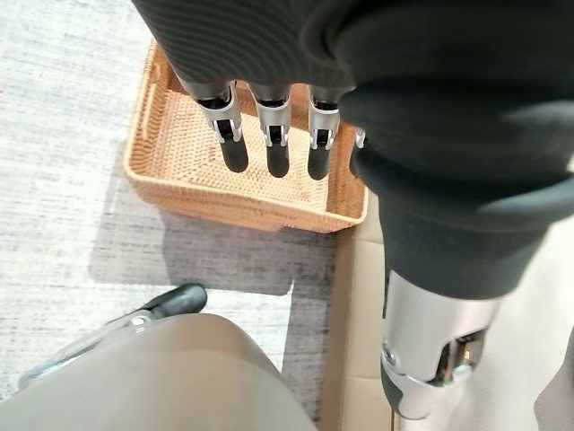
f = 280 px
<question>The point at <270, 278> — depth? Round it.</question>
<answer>63 centimeters</answer>
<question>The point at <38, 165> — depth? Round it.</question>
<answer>52 centimeters</answer>
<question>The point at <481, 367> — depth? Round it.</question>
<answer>36 centimeters</answer>
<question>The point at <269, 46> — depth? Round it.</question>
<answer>7 centimeters</answer>
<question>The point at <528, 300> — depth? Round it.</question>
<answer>35 centimeters</answer>
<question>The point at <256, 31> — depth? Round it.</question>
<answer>6 centimeters</answer>
